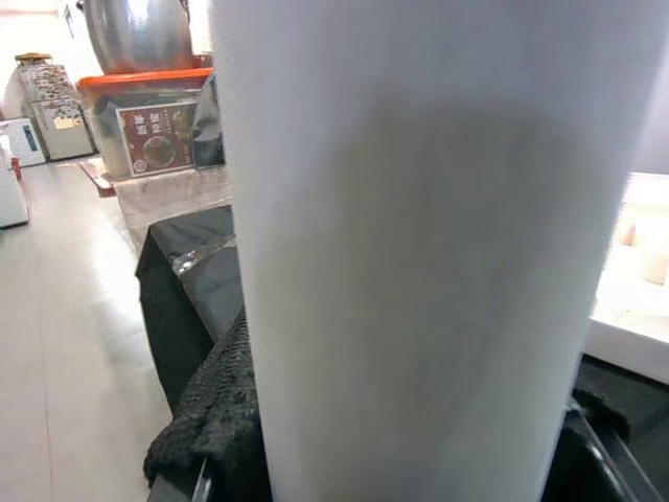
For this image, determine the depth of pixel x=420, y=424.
61 mm.
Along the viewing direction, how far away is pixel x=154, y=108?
1180 mm.
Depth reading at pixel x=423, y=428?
62 mm.
